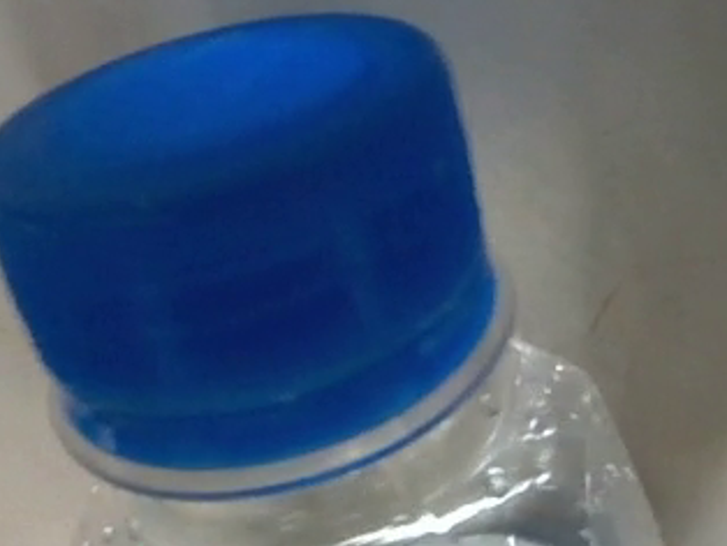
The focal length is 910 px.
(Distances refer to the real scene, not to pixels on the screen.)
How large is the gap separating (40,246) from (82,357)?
0.011 metres

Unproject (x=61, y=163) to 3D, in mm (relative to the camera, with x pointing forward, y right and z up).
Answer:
(82, -27, 10)

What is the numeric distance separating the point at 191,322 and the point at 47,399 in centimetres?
3.4

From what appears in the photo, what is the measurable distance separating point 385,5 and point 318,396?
0.033 meters

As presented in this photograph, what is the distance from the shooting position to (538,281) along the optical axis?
88 millimetres

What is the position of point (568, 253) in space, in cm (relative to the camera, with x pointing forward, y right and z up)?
(8.6, 1.9, 0.2)

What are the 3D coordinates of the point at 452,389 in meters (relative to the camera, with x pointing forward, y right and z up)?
(0.087, 0.009, -0.011)

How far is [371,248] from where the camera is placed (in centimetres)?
7.9

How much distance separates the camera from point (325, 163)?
76mm

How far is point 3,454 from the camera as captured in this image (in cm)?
11.3

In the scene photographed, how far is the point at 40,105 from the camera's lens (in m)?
0.081

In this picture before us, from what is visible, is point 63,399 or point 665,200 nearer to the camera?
point 665,200

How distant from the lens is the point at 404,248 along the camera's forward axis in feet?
0.264

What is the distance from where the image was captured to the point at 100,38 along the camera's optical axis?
0.255ft

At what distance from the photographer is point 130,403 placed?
8.3 cm

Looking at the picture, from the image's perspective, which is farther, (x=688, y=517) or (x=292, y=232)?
(x=688, y=517)

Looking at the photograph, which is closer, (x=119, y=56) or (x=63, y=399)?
(x=119, y=56)

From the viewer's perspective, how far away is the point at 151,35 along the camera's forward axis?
0.253ft
